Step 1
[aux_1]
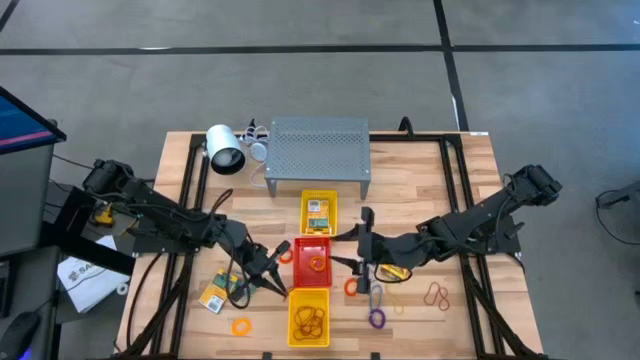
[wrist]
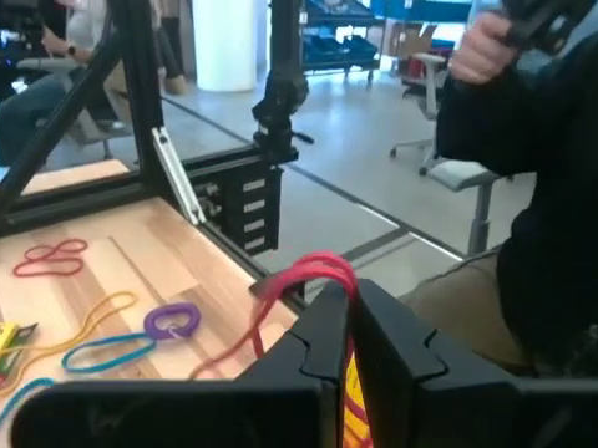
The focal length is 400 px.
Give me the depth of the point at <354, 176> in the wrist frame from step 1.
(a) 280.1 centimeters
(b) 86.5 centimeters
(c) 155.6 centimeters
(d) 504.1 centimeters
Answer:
(a) 280.1 centimeters
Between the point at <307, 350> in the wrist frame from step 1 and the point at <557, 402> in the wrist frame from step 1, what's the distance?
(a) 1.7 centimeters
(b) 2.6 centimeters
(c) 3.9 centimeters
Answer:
(c) 3.9 centimeters
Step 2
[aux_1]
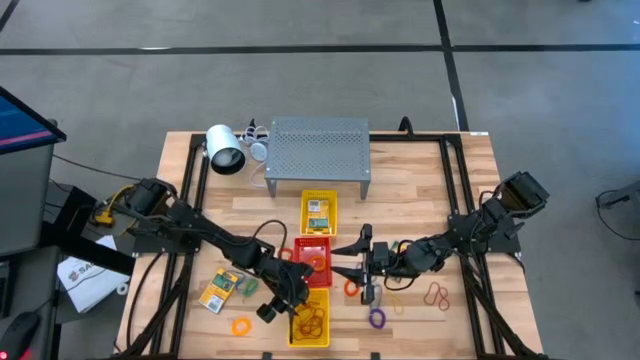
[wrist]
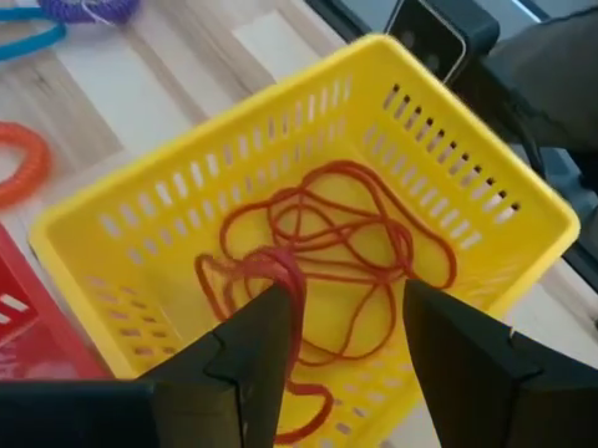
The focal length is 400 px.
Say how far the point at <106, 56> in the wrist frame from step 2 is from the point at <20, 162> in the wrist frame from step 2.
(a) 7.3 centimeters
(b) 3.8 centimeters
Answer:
(a) 7.3 centimeters
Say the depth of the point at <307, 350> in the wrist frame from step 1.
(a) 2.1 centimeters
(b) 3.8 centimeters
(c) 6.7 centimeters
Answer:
(c) 6.7 centimeters
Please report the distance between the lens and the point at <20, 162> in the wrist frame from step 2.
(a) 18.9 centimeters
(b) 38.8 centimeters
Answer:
(a) 18.9 centimeters
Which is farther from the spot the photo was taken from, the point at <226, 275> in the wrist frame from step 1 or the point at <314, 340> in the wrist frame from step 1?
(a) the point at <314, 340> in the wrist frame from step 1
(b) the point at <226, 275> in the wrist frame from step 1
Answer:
(b) the point at <226, 275> in the wrist frame from step 1
